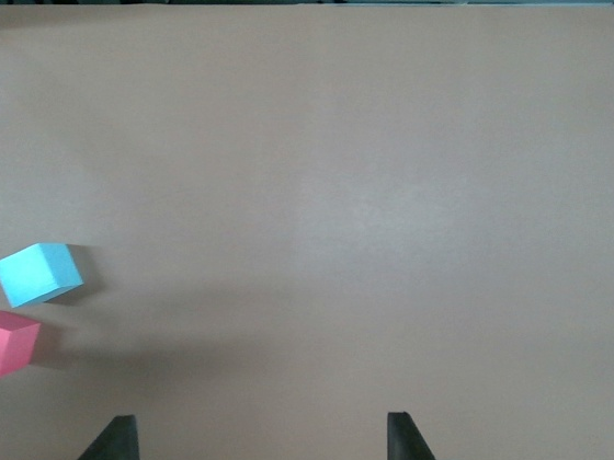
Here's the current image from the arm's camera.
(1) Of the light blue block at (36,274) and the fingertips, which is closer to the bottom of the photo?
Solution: The fingertips.
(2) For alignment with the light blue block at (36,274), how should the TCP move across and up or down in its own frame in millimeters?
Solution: 288mm to the left, 9mm up.
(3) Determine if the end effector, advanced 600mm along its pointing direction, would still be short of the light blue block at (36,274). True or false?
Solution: False.
